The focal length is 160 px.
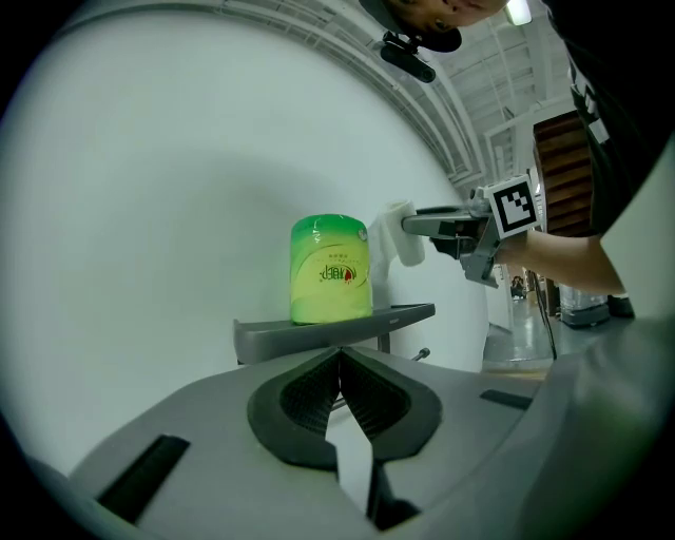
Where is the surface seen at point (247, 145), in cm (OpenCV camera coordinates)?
(-14.3, -19.5, 19.2)

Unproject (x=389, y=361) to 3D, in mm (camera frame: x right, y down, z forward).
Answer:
(29, 53, 82)

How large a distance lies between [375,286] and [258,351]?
25.3 cm

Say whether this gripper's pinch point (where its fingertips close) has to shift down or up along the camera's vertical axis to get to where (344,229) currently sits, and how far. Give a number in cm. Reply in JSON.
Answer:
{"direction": "up", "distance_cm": 9.2}

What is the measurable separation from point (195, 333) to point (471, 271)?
0.369 m

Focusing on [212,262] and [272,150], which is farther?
[272,150]

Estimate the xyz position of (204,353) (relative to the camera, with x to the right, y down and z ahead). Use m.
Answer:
(-0.140, 0.088, 0.125)

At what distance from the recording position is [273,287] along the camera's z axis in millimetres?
186

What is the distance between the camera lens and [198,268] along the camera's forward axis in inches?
5.46

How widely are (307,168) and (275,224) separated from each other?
0.135m

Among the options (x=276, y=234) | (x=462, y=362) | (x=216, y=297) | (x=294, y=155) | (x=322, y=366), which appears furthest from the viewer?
(x=462, y=362)

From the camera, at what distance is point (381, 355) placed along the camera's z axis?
9.1 cm

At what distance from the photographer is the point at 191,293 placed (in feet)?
0.427

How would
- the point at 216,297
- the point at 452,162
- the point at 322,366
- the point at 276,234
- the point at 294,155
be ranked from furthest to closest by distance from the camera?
the point at 452,162 → the point at 294,155 → the point at 276,234 → the point at 216,297 → the point at 322,366

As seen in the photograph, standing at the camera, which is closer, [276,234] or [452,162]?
[276,234]

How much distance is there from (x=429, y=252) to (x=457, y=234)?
38.0cm

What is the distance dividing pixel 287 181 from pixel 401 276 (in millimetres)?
316

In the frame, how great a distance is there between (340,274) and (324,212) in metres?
0.156

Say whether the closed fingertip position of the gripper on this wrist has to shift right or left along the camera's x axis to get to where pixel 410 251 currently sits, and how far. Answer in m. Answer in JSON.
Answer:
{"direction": "right", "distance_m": 0.108}

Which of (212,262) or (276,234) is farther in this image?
(276,234)

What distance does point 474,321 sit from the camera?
933mm

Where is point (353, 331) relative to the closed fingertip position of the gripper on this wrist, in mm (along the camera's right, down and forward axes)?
(4, -2, 16)

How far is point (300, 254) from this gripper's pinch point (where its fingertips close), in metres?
0.092

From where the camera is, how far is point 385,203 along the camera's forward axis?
0.397m

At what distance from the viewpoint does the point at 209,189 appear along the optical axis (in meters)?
0.155

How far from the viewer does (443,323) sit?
1.689 ft

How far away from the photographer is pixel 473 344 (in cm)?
86.4
